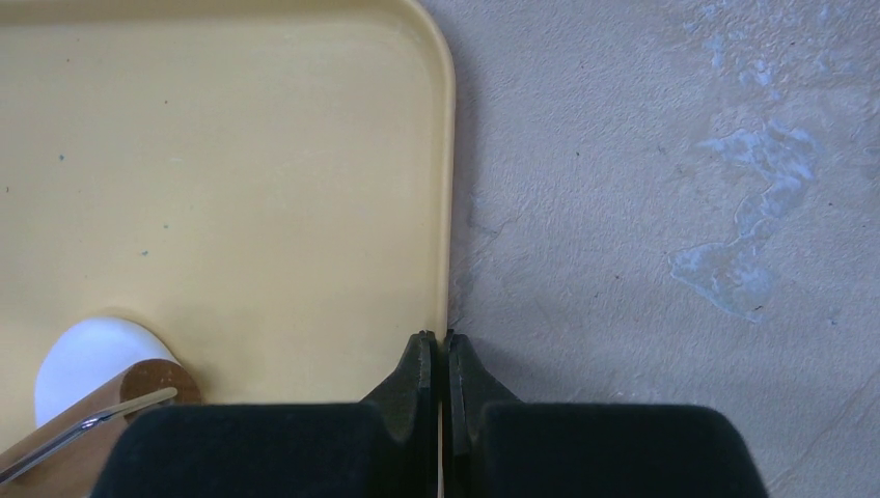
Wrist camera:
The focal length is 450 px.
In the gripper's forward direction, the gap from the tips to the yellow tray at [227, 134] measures 58 mm.
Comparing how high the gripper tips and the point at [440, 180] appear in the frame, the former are lower.
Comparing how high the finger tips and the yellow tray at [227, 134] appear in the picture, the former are lower.
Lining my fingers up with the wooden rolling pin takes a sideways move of 115 mm to the left.
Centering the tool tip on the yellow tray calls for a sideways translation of 76 mm to the left.
